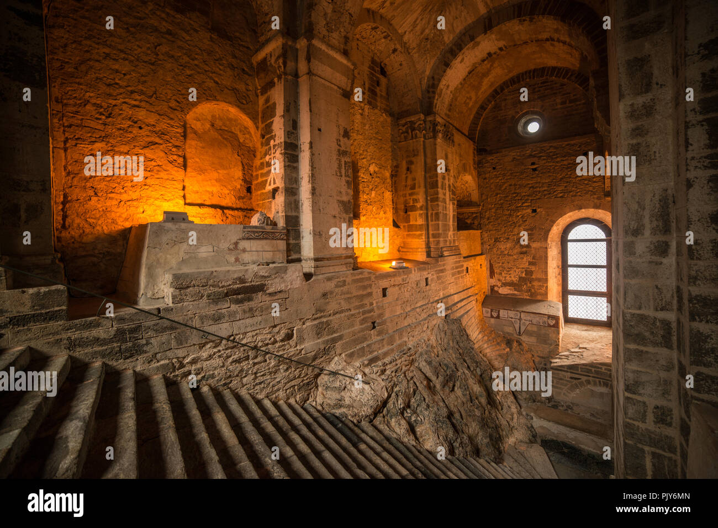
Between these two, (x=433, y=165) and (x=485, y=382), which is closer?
(x=485, y=382)

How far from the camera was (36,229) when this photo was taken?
290 cm

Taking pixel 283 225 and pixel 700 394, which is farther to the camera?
pixel 283 225

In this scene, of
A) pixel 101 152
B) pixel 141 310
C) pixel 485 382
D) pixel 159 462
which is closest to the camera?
pixel 159 462

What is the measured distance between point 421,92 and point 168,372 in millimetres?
8142

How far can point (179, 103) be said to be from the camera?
464cm

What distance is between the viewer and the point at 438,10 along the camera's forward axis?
6.97 m

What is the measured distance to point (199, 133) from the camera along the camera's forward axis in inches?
197

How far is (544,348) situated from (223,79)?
31.3 ft

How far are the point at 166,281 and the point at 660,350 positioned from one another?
15.8ft

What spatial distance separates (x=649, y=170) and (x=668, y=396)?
2014 millimetres

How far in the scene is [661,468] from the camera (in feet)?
8.65

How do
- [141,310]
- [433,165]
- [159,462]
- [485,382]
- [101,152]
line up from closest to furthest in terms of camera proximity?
[159,462] → [141,310] → [101,152] → [485,382] → [433,165]

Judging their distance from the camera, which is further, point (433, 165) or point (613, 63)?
point (433, 165)

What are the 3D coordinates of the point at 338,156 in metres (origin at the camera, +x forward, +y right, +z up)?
(4.92, -0.33, 1.75)

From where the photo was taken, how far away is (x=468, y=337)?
7145 mm

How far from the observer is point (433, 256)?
7852mm

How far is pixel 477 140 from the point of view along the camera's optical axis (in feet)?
35.8

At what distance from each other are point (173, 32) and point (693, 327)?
7124 mm

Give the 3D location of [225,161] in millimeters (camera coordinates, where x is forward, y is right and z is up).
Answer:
(5277, -2338, 1791)

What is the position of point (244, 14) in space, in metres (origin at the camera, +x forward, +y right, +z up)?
(5.37, -2.03, 4.46)

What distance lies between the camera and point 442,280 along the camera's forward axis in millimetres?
7523

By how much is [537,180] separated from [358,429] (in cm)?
966
